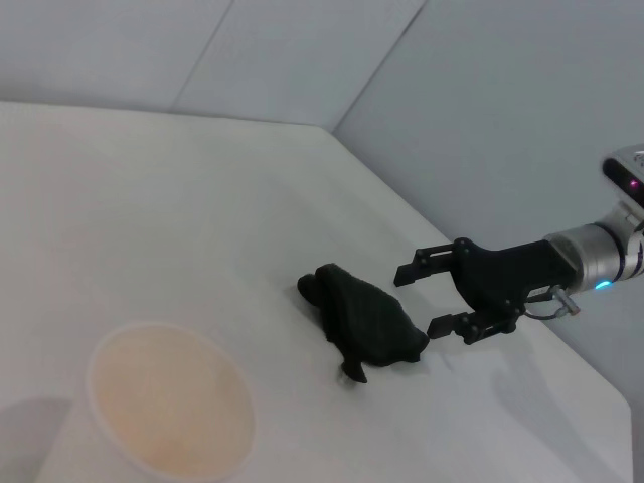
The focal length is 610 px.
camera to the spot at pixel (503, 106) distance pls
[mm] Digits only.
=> 852
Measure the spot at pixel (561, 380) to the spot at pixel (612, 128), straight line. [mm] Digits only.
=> 329
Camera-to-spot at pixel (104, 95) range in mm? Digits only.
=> 555
